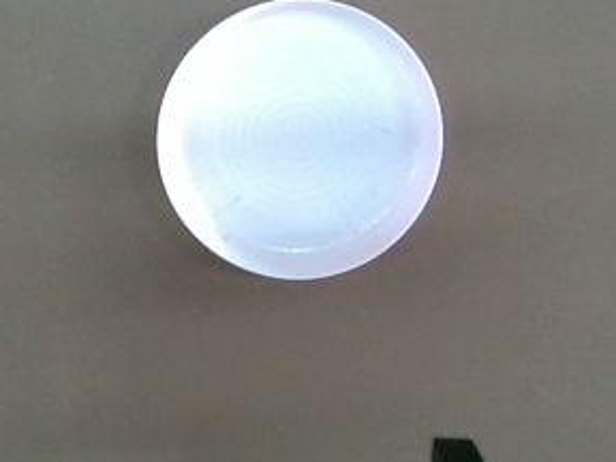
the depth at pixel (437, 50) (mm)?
544 mm
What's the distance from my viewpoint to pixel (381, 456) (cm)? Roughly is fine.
62 cm
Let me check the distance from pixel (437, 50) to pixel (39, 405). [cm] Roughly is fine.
37 cm
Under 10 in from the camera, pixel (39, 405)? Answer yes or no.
no
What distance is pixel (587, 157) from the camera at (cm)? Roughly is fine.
57 cm
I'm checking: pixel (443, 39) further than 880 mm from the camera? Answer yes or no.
no
